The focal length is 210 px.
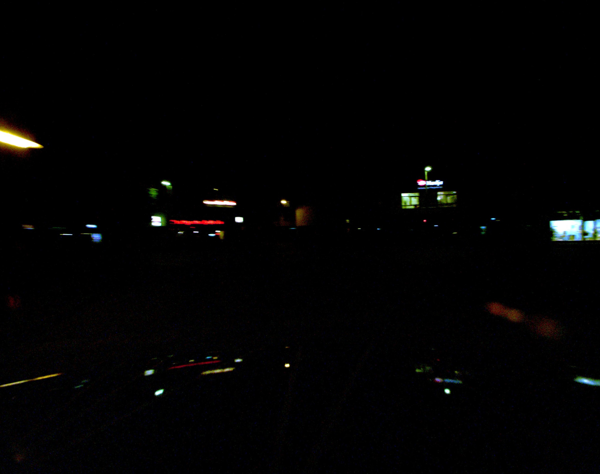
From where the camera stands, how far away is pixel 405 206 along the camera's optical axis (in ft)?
83.0

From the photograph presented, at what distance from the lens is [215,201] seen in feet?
107

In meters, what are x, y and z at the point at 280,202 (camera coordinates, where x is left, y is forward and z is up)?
(4.95, 49.54, 8.68)

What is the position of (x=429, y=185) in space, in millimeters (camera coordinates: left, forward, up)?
(-15107, 24695, 6339)

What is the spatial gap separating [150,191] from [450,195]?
113 ft

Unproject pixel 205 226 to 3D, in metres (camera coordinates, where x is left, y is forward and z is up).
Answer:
(14.57, 32.11, 2.03)

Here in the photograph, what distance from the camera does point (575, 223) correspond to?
23.2m

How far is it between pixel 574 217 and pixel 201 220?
50.2m

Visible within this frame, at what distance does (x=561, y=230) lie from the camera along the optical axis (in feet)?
78.0

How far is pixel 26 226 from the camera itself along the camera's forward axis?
3288 cm

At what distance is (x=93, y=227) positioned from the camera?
3069 cm

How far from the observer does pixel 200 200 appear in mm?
31865

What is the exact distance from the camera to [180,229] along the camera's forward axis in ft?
101

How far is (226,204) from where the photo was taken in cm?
3387

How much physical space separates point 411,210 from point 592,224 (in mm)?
18576

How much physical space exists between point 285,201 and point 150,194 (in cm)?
2252
